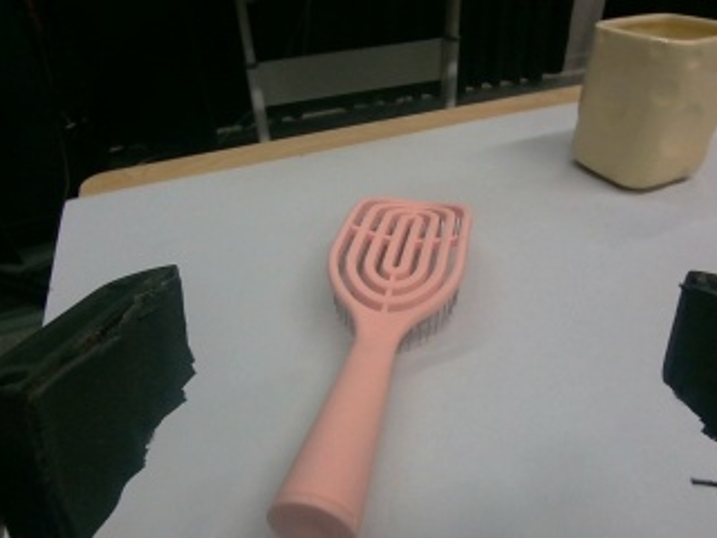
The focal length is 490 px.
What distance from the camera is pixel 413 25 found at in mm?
1805

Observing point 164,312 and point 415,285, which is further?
point 415,285

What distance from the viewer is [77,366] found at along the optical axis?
6.3cm

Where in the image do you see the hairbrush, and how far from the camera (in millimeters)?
[377,337], 226 millimeters

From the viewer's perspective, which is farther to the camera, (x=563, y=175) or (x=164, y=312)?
(x=563, y=175)

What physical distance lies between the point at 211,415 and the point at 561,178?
0.33m

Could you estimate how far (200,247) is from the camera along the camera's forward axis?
13.36 inches

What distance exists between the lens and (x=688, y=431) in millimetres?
203

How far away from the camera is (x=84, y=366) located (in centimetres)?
6.5

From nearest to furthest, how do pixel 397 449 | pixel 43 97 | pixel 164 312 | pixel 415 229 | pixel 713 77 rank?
pixel 164 312
pixel 397 449
pixel 415 229
pixel 713 77
pixel 43 97

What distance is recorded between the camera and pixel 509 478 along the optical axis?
0.19 meters

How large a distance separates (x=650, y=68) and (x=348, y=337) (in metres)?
0.27

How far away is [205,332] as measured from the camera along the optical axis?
0.888ft

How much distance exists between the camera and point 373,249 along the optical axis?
0.867ft

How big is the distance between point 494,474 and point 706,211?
27.9cm

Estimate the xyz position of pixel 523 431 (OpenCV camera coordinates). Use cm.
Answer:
(7.2, 7.1, 20.9)

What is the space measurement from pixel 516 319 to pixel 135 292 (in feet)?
0.73

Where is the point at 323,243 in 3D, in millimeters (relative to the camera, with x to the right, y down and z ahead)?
(-23, -18, 334)
